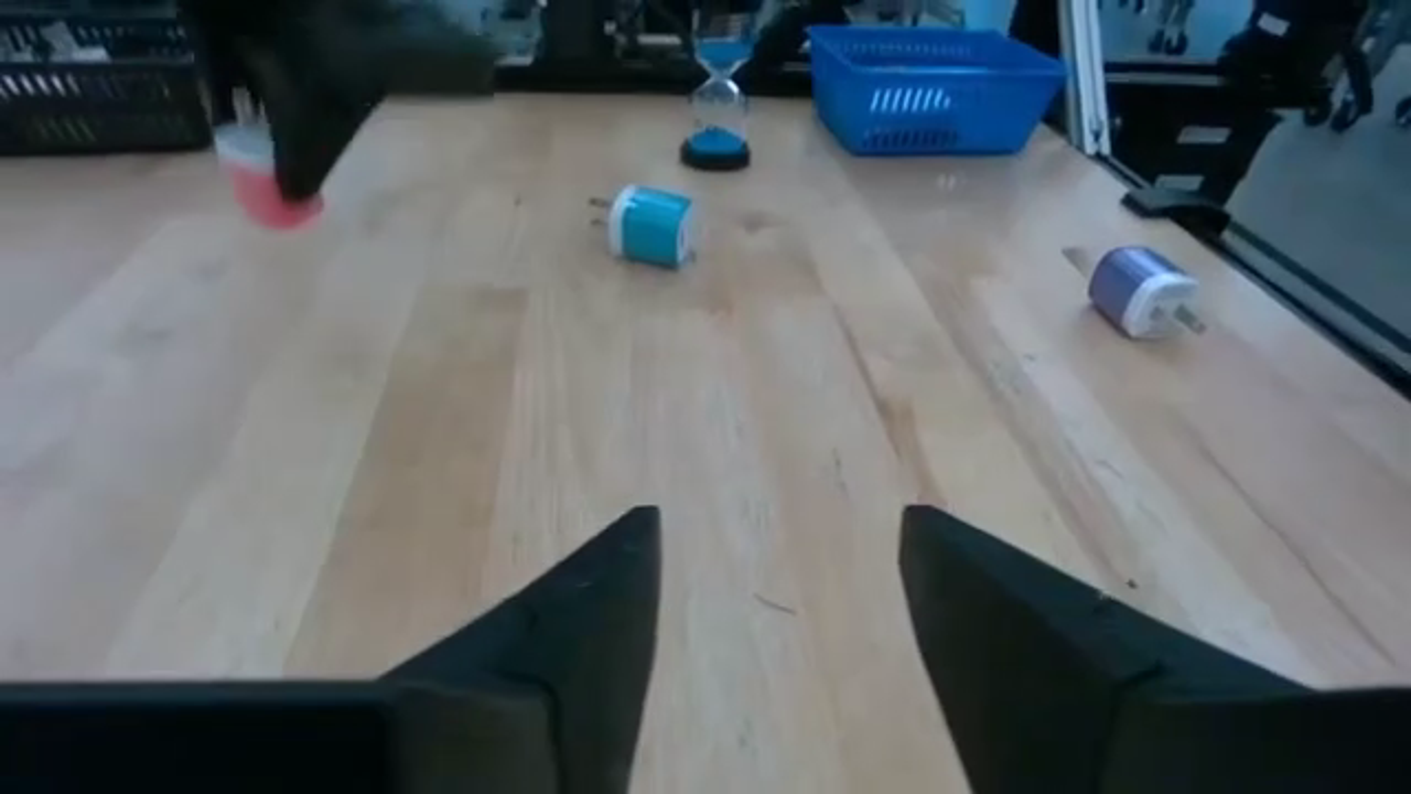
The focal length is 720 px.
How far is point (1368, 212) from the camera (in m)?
2.360
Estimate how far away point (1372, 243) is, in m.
2.184
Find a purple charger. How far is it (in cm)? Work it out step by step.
Location: (1140, 287)
Edges: (1095, 263), (1174, 316)
Size in pixels = √((1174 − 1095)² + (316 − 263)²) = 95 px
Physical size ≈ 4.1 cm
Distance = focal length × physical size ÷ size in pixels = 720 × 4.1 ÷ 95 = 31.1 cm
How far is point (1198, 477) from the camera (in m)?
0.257
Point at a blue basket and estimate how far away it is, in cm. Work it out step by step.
Location: (933, 89)
Edges: (812, 90), (1059, 90)
Size in pixels = 1059 − 812 = 247 px
Physical size ≈ 16.2 cm
Distance = focal length × physical size ÷ size in pixels = 720 × 16.2 ÷ 247 = 47.2 cm
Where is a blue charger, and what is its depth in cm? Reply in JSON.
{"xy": [651, 226], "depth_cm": 33.6}
